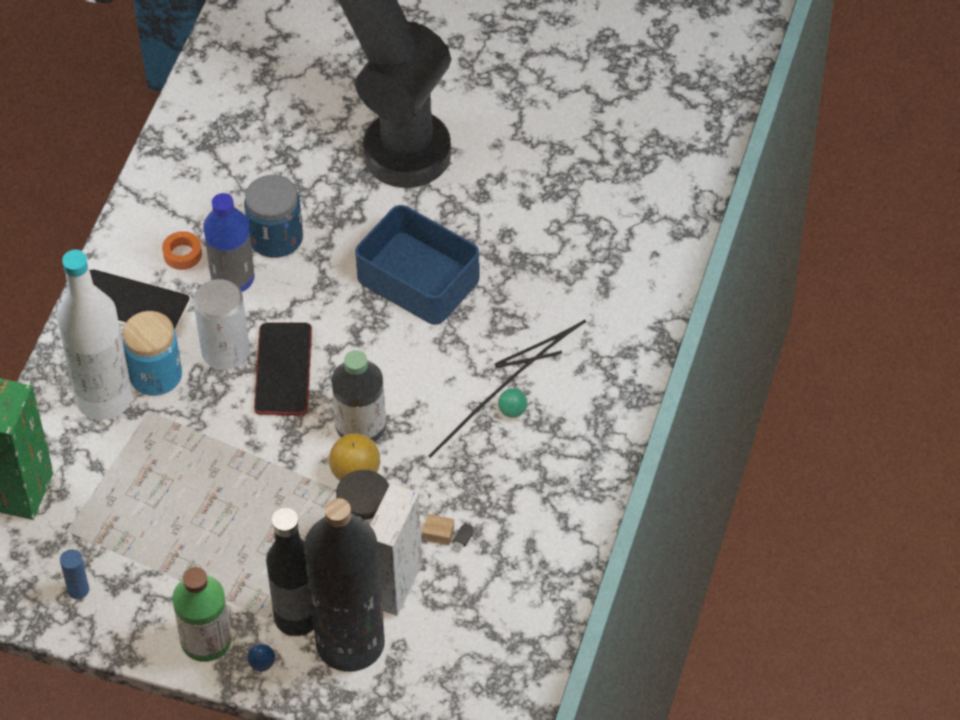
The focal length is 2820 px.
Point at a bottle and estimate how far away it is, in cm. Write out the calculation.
Position in the image: (359, 397)
Opposite edges: (333, 398), (384, 394)
Span in pixels = sqrt((384 - 333)**2 + (398 - 394)**2) = 51 px
Real span ~ 6.6 cm
Depth = focal length * real span / span in pixels = 2820 * 6.6 / 51 = 364.9 cm
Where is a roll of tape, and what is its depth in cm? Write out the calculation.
Position in the image: (182, 241)
Opposite edges: (162, 250), (201, 250)
Span in pixels = 201 - 162 = 39 px
Real span ~ 5.4 cm
Depth = focal length * real span / span in pixels = 2820 * 5.4 / 39 = 390.5 cm
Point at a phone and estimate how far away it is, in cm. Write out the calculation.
Position in the image: (283, 369)
Opposite edges: (256, 367), (310, 370)
Span in pixels = sqrt((310 - 256)**2 + (370 - 367)**2) = 54 px
Real span ~ 7.3 cm
Depth = focal length * real span / span in pixels = 2820 * 7.3 / 54 = 381.2 cm
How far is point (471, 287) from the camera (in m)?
3.865
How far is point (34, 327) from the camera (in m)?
4.970
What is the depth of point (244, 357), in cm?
379.6
